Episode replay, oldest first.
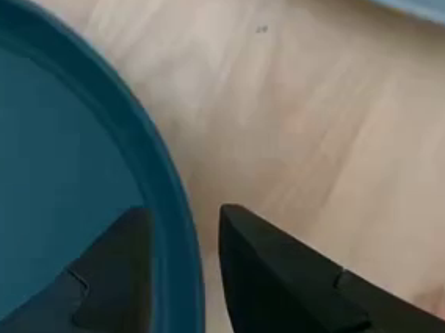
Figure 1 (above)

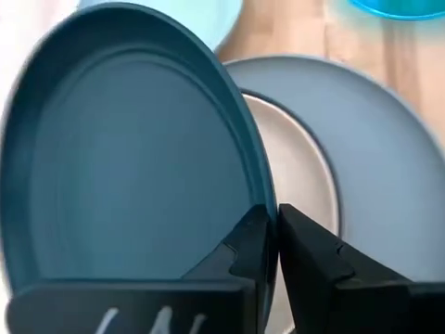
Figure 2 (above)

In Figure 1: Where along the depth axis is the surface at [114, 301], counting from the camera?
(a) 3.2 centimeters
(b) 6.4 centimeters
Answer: b
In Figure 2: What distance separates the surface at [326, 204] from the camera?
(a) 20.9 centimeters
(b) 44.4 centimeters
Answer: a
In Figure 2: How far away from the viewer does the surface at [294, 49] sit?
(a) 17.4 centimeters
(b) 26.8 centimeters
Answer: b
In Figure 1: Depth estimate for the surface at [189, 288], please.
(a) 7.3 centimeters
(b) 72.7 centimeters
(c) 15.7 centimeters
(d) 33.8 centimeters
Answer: c
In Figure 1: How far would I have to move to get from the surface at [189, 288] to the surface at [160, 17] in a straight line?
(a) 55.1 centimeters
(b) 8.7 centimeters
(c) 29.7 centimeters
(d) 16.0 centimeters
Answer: b
